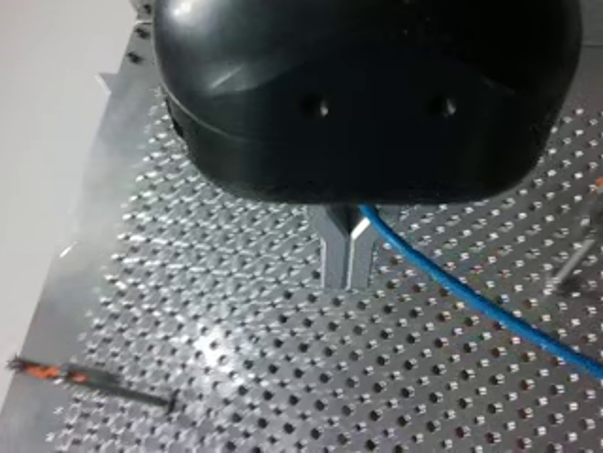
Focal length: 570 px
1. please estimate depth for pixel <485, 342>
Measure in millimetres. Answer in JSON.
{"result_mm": 416}
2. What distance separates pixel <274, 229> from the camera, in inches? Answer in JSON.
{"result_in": 18.8}
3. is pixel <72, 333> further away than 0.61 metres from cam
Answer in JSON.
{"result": false}
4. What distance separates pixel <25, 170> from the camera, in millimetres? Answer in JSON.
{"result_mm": 554}
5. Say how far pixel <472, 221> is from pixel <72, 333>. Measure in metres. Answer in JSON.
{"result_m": 0.336}
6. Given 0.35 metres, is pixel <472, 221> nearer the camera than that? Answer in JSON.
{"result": false}
